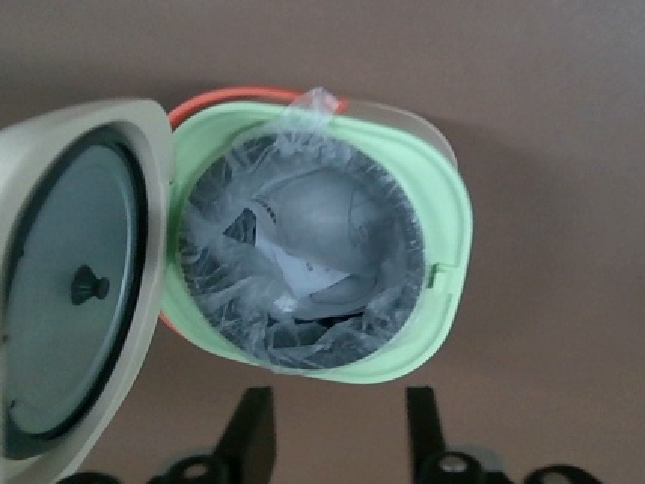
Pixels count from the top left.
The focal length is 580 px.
[request] Depth to the open lid at (x=42, y=291), please.
(1) 4.9 inches
(2) 10.3 inches
[reply] 2
[request] What's the z-distance of point (x=359, y=433) from the camera?
(1) 12.4 inches
(2) 22.3 inches
[reply] 2
[request] The lined pot at (x=306, y=246) is how far from the camera?
(1) 13.0 inches
(2) 23.2 inches
[reply] 1
[request] Let me know the depth of point (x=202, y=44).
(1) 4.2 inches
(2) 8.9 inches
(3) 2.0 inches
(4) 18.8 inches
[reply] 4
[request] Which is the more faraway one, point (x=175, y=308) or point (x=538, y=451)?
(1) point (x=175, y=308)
(2) point (x=538, y=451)
[reply] 2
[request] Tell me if point (x=101, y=86) is farther away than point (x=312, y=103).
(1) Yes
(2) No
[reply] 1
[request] Find the distance between point (x=339, y=157) and the camera.
(1) 12.1 inches
(2) 25.4 inches
[reply] 1
